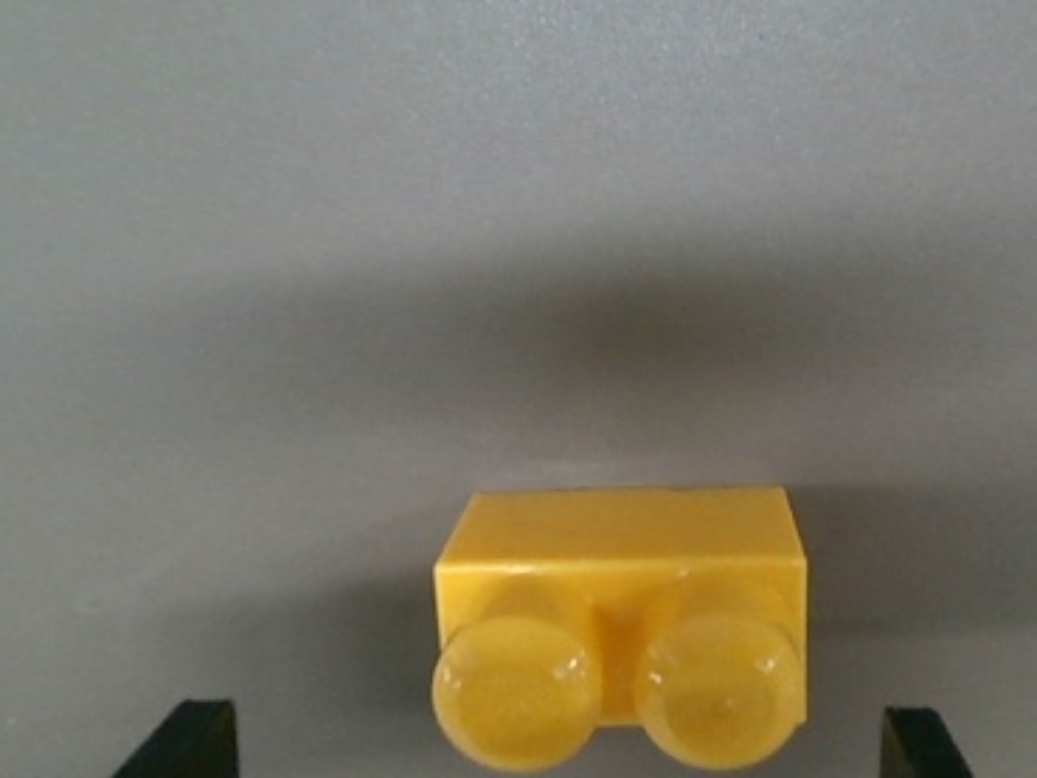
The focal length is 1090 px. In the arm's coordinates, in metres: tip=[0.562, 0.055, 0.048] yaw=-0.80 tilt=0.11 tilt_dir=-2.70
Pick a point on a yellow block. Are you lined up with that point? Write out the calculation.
Yellow block: pixel (597, 608)
Going straight down, the gripper lands at: (569, 699)
Gap right in the picture ≈ 0.004 m
Gap up in the picture ≈ 0.009 m
Picture right, in the arm's axes = (cos(yaw), sin(yaw)) = (cos(-0.80), sin(-0.80)) = (0.697, -0.717)
Picture up, in the arm's axes = (-sin(yaw), cos(yaw)) = (0.717, 0.697)
Move = gap right * picture right + gap up * picture up = 0.004 * (0.697, -0.717) + 0.009 * (0.717, 0.697) = (0.009, 0.003) m
Goal = tip + move = (0.562, 0.055) + (0.009, 0.003) = (0.571, 0.058) m
Length of the move = sqrt(0.009^2 + 0.003^2) = 0.009 m
Lined up (within 0.02 m)? 0.009 < 0.02, so yes
